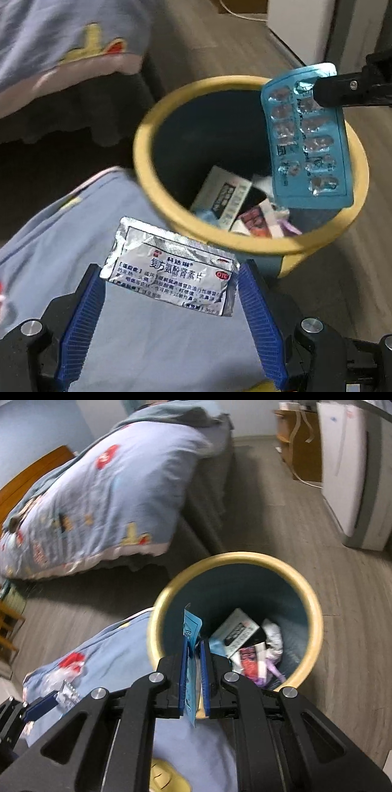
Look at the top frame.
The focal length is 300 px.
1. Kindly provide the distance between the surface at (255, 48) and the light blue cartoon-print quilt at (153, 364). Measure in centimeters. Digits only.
105.3
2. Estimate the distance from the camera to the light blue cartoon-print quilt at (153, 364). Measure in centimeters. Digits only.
20.8
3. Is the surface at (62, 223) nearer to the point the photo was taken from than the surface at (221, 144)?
Yes
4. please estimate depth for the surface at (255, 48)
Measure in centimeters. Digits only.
97.6
